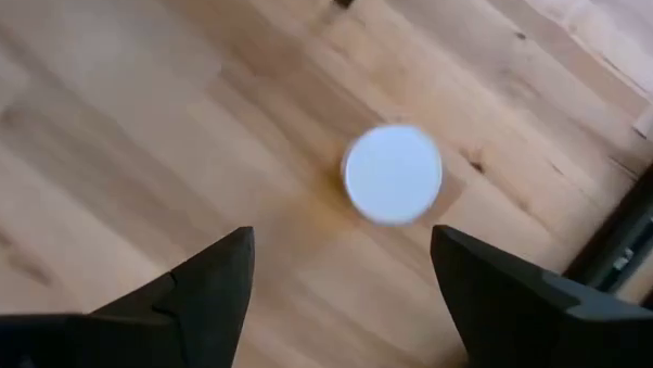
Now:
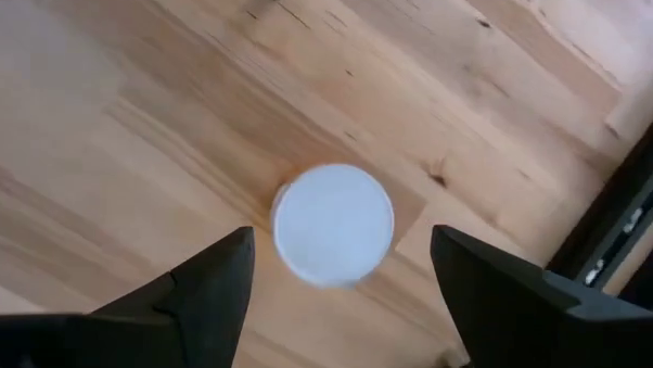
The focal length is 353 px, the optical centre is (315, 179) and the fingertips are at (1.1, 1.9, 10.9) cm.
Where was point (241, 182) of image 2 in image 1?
[306, 155]
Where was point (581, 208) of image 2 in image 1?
[611, 204]
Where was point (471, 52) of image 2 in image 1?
[508, 59]
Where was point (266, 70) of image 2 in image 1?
[335, 64]
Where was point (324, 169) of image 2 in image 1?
[383, 132]
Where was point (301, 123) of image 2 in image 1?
[360, 108]
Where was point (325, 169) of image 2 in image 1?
[384, 132]
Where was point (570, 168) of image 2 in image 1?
[599, 166]
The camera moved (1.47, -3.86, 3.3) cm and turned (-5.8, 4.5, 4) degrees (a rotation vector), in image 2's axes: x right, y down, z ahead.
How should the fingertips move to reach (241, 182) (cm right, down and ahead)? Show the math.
Same point in image 1: (306, 155)
Lens distortion: small
Without the rotation = (306, 155) rotated by (5.8, -4.5, -4) degrees = (275, 120)
Disparity in y = 120 - 182 = -62 px
Pixels from centre = 120 - 179 = -59 px
Depth = (focal length * move down - pixels from centre * move ahead) / disparity = (353 * (-3.86) - (-59) * 3.3) / (-62) = (-1362.58 - (-194.7)) / (-62) = -1167.88 / (-62) = 18.8 cm
Right of the camera = (x - centre x) * depth / focal length = (241 - 315) * 18.8 / 353 = -3.9 cm
Down from the camera = (y - centre y) * depth / focal length = (182 - 179) * 18.8 / 353 = 0.2 cm
Offset = (right, down, depth) - fingertips = (-3.9, 0.2, 18.8) - (1.1, 1.9, 10.9) = (-5.0, -1.7, 7.9) cm
Would closing now pinch that exact spot? no
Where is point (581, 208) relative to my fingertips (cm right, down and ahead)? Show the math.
Same point in image 1: (611, 204)
Lens distortion: small
Without the rotation = (611, 204) rotated by (5.8, -4.5, -4) degrees = (567, 149)
Disparity in y = 149 - 208 = -59 px
Pixels from centre = 149 - 179 = -30 px
Depth = (focal length * move down - pixels from centre * move ahead) / disparity = (353 * (-3.86) - (-30) * 3.3) / (-59) = (-1362.58 - (-99)) / (-59) = -1263.58 / (-59) = 21.4 cm
Right of the camera ≈ 16.4 cm
Down from the camera ≈ 1.8 cm
Offset = (right, down, depth) - fingertips = (16.4, 1.8, 21.4) - (1.1, 1.9, 10.9) = (15.3, -0.1, 10.5) cm
Would closing now pinch that exact spot? no
